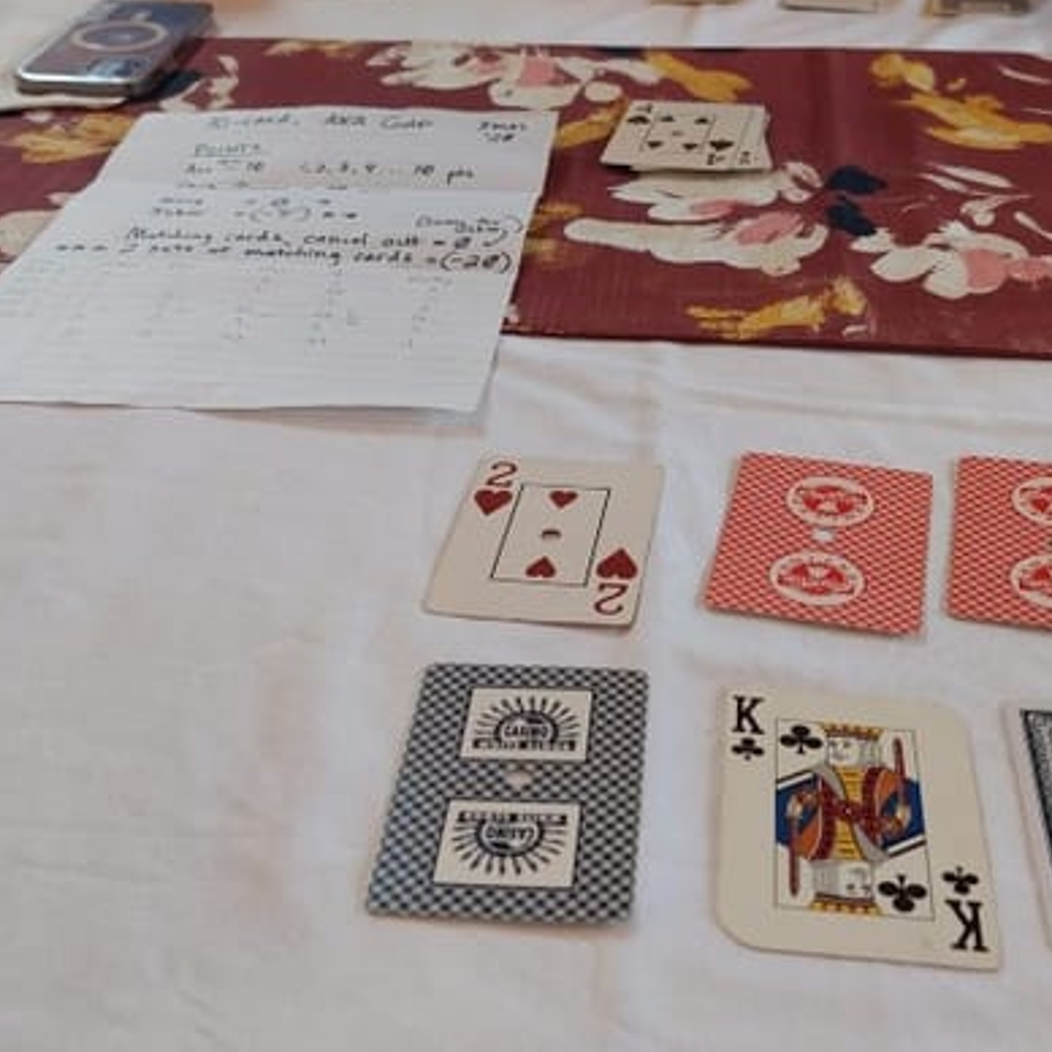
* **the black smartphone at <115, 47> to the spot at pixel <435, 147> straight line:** 19.6 cm
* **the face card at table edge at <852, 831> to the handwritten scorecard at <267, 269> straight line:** 36.2 cm
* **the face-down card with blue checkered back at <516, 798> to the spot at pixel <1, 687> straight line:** 15.5 cm
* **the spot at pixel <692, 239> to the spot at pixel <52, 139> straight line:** 29.9 cm
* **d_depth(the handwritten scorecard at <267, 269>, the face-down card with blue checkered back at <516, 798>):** 24.3 cm
